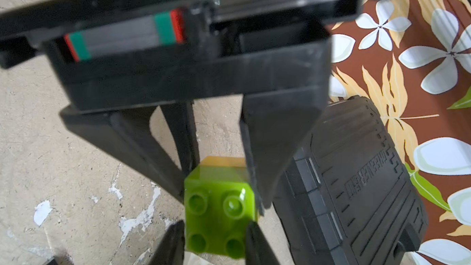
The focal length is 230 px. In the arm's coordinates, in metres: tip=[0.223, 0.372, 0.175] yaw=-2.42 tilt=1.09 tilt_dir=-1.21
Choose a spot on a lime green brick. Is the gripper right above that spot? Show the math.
Lime green brick: at (220, 198)
Where the gripper would land: (208, 235)
Error right in the image ≈ 0.001 m
Error up in the image ≈ 0.013 m
Image right, in the arm's axes = (cos(yaw), sin(yaw)) = (cos(-2.42), sin(-2.42)) = (-0.751, -0.661)
Image up, in the arm's axes = (-sin(yaw), cos(yaw)) = (0.661, -0.751)
Move = error right * image right + error up * image up = 0.001 * (-0.751, -0.661) + 0.013 * (0.661, -0.751) = (0.008, -0.010) m
Target = tip + move = (0.223, 0.372) + (0.008, -0.010) = (0.231, 0.362) m
Length of the move = sqrt(0.008^2 + (-0.010)^2) = 0.013 m
Lined up (within 0.02 m)? 0.013 < 0.02, so yes
